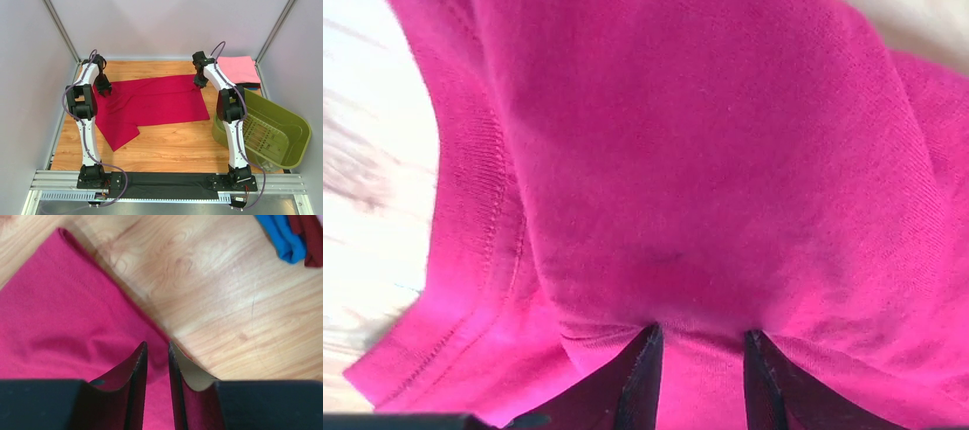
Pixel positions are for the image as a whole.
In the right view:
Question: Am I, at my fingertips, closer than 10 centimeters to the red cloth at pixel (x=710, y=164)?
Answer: Yep

